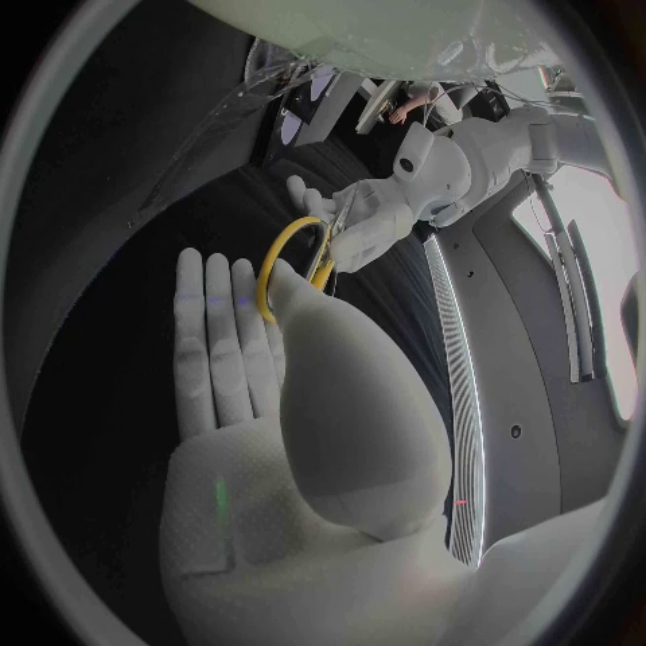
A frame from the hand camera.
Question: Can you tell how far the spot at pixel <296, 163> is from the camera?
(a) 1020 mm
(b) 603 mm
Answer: (a)

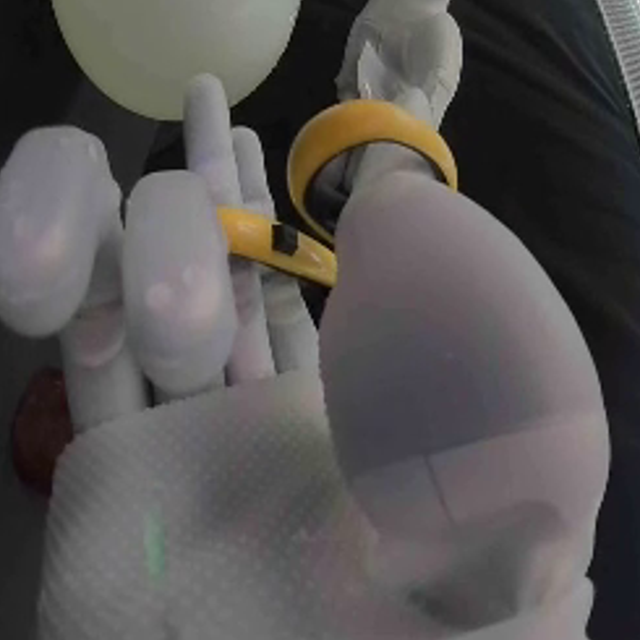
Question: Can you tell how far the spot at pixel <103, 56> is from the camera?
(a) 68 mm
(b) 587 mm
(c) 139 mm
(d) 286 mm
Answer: (c)

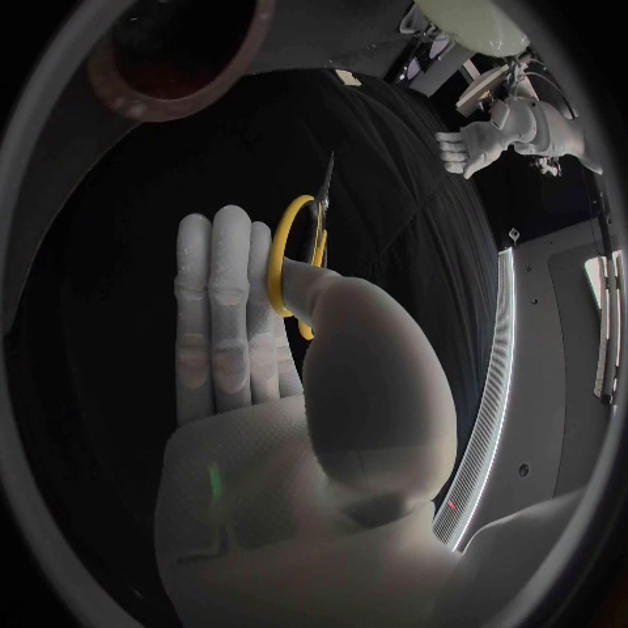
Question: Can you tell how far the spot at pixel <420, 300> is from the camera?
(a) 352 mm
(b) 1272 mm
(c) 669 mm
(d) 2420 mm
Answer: (c)

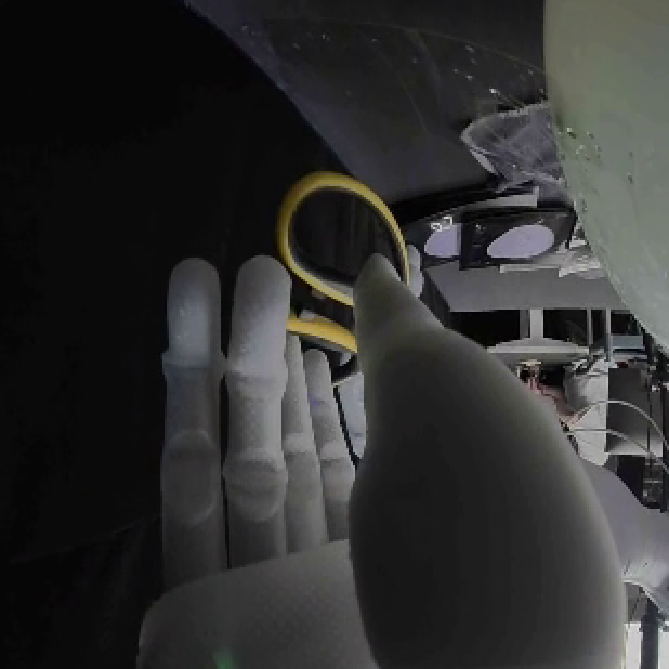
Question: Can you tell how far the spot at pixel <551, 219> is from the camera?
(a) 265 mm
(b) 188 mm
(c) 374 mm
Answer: (a)

